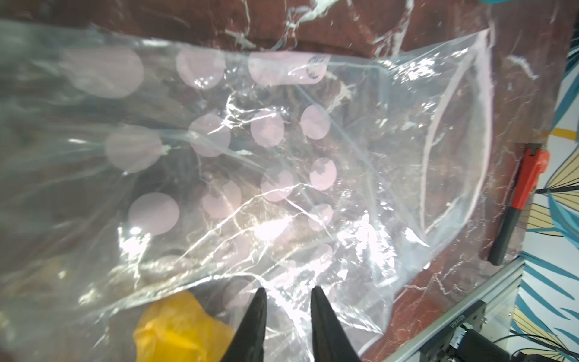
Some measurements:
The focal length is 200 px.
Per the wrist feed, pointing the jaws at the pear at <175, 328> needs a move down.
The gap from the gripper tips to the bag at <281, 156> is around 9.3 cm.
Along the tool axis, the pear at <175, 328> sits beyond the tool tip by 1.1 cm.
